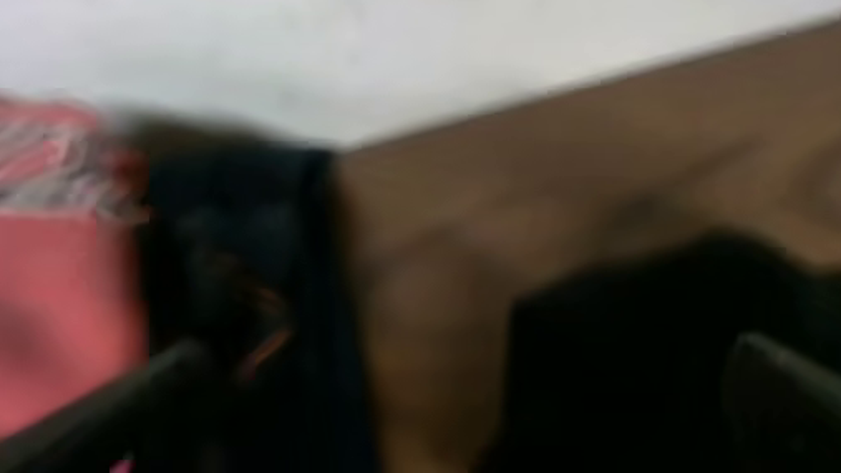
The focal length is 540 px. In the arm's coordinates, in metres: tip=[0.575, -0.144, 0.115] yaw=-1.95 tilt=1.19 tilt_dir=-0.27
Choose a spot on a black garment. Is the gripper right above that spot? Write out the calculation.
Black garment: pixel (241, 201)
Spot straight below the gripper: below the picture
Offset right in the picture ~ -0.123 m
Offset up in the picture ~ 0.111 m
Picture right, in the arm's axes = (cos(yaw), sin(yaw)) = (cos(-1.95), sin(-1.95)) = (-0.370, -0.929)
Picture up, in the arm's axes = (-sin(yaw), cos(yaw)) = (0.929, -0.370)
Move = offset right * picture right + offset up * picture up = -0.123 * (-0.370, -0.929) + 0.111 * (0.929, -0.370) = (0.149, 0.073) m
New position = tip + move = (0.575, -0.144) + (0.149, 0.073) = (0.724, -0.071) m
Distance to move = sqrt(0.149**2 + 0.073**2) = 0.166 m
Lined up (within 0.02 m)? 0.166 >= 0.02, so no
